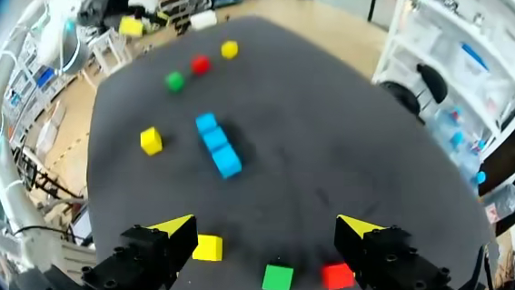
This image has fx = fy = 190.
How wide do my fingers need to spread to hold the blue cube seen at [225, 157] in millimetres? Number only. Answer: 30
What's the straight distance from the blue cube seen at [225, 157] over to the green cube seen at [278, 277] in millimetres? Number only. Answer: 168
Estimate the real-world distance between the red cube seen at [338, 275] and the yellow cube seen at [151, 141]. [millimetres] Number only. Answer: 334
